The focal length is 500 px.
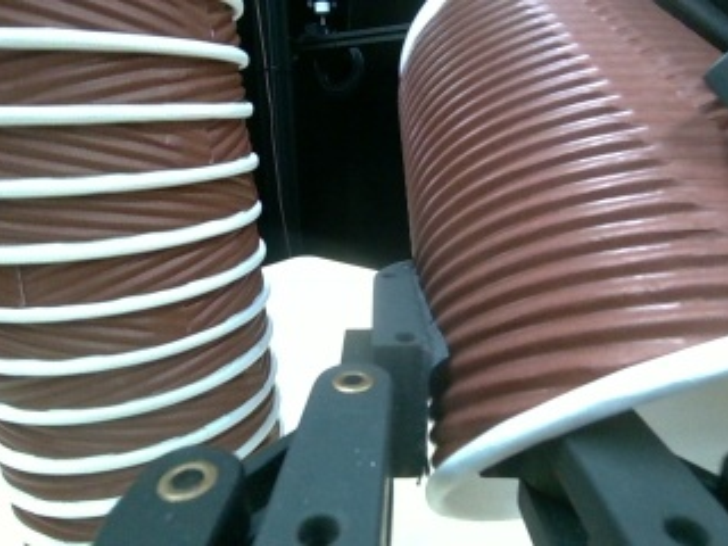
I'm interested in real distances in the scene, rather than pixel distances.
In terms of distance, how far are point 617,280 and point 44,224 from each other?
123 millimetres

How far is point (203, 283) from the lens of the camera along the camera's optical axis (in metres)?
0.14

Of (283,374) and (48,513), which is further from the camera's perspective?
(283,374)

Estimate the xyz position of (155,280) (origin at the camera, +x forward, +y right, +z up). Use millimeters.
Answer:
(129, -53, -2)

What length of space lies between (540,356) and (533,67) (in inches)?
2.20

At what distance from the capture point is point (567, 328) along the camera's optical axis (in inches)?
2.59

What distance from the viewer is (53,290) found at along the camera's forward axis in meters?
0.12

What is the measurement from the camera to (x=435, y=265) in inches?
3.74

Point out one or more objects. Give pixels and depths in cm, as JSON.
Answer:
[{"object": "cup", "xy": [633, 249], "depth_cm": 6.6}]

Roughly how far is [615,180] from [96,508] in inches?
5.67

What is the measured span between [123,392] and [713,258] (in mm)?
131

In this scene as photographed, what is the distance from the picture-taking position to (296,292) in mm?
572

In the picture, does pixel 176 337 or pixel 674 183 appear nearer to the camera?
pixel 674 183

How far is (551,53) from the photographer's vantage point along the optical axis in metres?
0.09

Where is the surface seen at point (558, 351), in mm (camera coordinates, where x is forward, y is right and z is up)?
(66, 27, -11)

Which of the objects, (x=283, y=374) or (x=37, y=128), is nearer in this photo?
(x=37, y=128)

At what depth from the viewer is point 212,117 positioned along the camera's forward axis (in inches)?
5.32

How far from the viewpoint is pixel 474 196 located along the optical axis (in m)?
0.09
